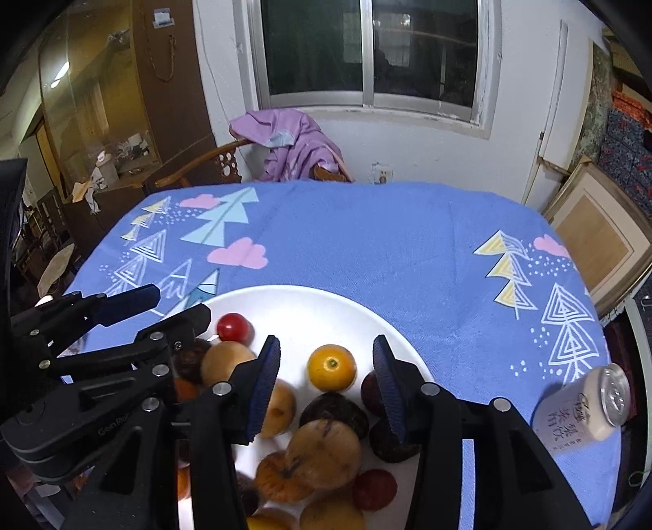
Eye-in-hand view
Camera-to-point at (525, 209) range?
I'd estimate 13.1 inches.

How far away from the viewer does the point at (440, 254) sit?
11.2 inches.

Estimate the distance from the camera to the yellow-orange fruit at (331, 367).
Roughly 6.6 inches from the viewpoint.

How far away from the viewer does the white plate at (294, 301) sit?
It's about 8.6 inches away.

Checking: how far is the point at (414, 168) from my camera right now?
The point at (414, 168) sits about 42.3 inches away.

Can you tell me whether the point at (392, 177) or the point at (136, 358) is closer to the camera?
That would be the point at (136, 358).

